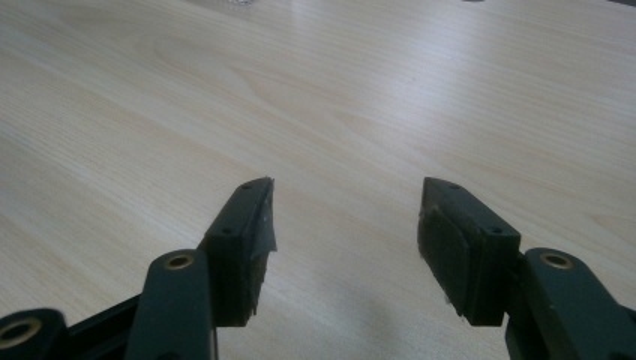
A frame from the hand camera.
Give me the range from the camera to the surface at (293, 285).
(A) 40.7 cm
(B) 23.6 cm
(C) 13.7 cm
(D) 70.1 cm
(C) 13.7 cm

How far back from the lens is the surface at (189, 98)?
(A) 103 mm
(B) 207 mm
(B) 207 mm

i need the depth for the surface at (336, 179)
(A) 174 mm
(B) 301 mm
(A) 174 mm

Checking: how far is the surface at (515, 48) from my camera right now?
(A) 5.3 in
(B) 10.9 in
(B) 10.9 in

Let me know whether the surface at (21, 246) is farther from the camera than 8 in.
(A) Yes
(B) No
(B) No

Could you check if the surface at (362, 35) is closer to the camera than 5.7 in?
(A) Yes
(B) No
(B) No

